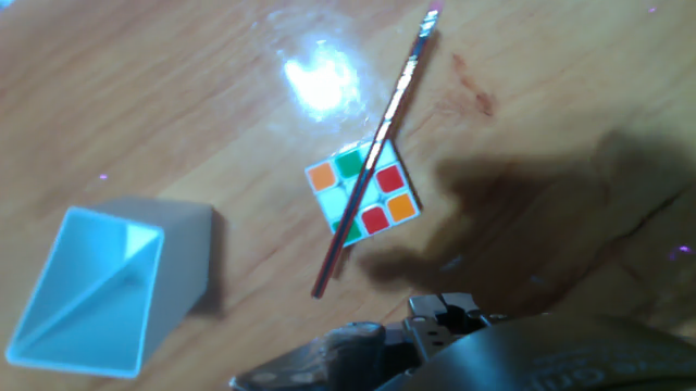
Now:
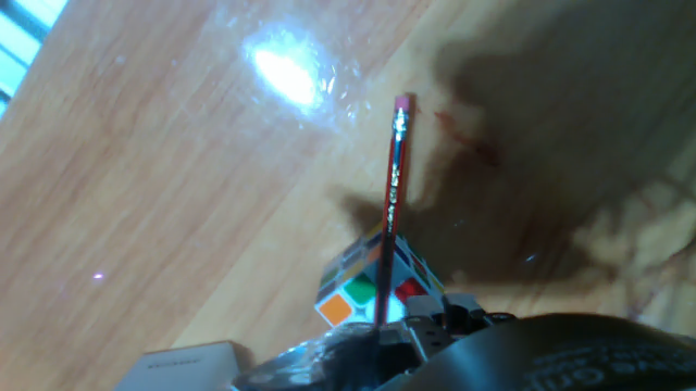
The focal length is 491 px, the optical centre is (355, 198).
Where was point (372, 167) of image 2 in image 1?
[385, 85]
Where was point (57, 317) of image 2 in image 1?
[62, 137]
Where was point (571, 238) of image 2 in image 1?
[533, 199]
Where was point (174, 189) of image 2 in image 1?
[210, 51]
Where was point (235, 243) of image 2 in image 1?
[246, 117]
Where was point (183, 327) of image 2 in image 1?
[173, 180]
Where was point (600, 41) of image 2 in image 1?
[601, 36]
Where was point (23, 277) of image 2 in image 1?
[46, 90]
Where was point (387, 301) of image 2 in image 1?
[368, 182]
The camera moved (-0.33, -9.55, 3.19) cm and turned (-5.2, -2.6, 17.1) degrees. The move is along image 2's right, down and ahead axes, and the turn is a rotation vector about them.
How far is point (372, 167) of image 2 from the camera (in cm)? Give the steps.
Same point in image 1: (385, 85)
Lens distortion: small
Corrected for the turn = (385, 85) rotated by (5.2, 2.6, -17.1) degrees = (366, 30)
Parallax in y = 30 − 167 = -137 px
Pixels from centre = 30 − 198 = -168 px
Depth = (focal length × move down − pixels from centre × move ahead) ÷ parallax = (491 × (-9.55) − (-168) × 3.19) ÷ (-137) = (-4689.05 − (-535.92)) ÷ (-137) = -4153.13 ÷ (-137) = 30.3 cm
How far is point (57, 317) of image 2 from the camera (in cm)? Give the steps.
Same point in image 1: (62, 137)
Lens distortion: small
Corrected for the turn = (62, 137) rotated by (5.2, 2.6, -17.1) degrees = (78, 179)
Parallax in y = 179 − 317 = -138 px
Pixels from centre = 179 − 198 = -19 px
Depth = (focal length × move down − pixels from centre × move ahead) ÷ parallax = (491 × (-9.55) − (-19) × 3.19) ÷ (-138) = (-4689.05 − (-60.61)) ÷ (-138) = -4628.44 ÷ (-138) = 33.5 cm
